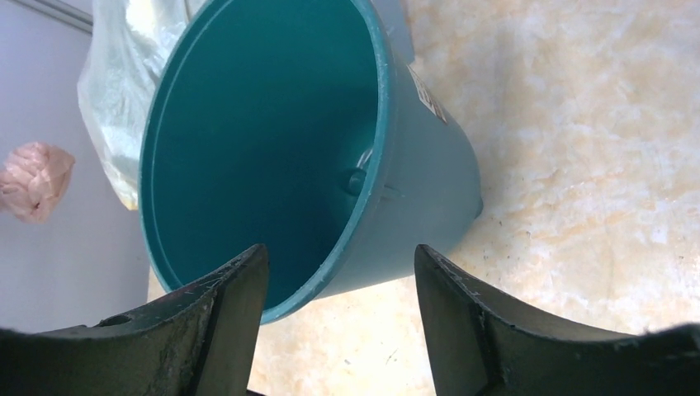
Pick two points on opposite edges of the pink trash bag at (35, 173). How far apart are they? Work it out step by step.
Actual span ≈ 11.5 cm
Opposite edges: (16, 216), (49, 145)
Span in pixels = √((49 − 16)² + (216 − 145)²) = 78 px
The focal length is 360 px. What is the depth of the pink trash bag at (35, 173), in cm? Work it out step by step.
Distance from the camera = focal length × actual span ÷ span in pixels = 360 × 11.5 ÷ 78 = 53.1 cm
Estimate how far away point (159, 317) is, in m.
0.073
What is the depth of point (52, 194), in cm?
53.3
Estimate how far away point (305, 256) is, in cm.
38.5
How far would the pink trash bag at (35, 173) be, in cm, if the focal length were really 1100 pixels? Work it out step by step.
Distance from the camera = focal length × actual span ÷ span in pixels = 1100 × 11.5 ÷ 78 = 162.2 cm
